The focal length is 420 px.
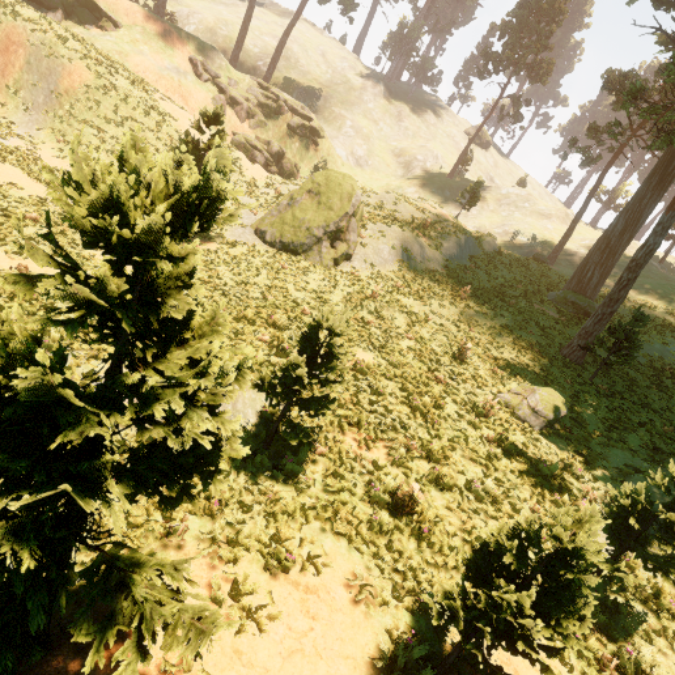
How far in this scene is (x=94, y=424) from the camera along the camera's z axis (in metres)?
2.86

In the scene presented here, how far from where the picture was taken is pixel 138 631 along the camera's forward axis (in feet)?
13.1

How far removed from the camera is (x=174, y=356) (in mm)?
4066

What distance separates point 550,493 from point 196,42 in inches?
1894

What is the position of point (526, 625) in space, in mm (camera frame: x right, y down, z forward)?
(2308, 3517, 5112)

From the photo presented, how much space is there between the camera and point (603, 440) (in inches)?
565

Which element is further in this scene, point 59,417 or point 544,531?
point 544,531

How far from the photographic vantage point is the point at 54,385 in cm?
261

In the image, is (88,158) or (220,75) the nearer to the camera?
(88,158)

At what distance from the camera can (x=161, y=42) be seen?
37.4m

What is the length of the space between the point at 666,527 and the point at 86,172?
1086 centimetres

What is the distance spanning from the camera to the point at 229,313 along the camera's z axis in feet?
46.2

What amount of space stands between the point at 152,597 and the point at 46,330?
863 cm

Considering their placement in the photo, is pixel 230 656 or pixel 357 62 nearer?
pixel 230 656

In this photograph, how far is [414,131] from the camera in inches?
2520

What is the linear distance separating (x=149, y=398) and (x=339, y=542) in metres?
5.99

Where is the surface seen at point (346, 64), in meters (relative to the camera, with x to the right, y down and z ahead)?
(1.42, -44.76, 68.68)

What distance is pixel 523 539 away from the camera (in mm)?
6062

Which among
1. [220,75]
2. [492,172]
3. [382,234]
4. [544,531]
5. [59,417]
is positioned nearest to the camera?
[59,417]

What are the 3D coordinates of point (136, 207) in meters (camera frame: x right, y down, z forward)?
(-1.41, -0.92, 2.94)

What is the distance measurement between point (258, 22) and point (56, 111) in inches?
2184

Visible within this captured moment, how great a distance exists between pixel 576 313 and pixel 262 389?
24.7m

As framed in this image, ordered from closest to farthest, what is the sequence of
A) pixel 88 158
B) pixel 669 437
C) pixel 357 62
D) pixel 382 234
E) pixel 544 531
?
1. pixel 88 158
2. pixel 544 531
3. pixel 669 437
4. pixel 382 234
5. pixel 357 62
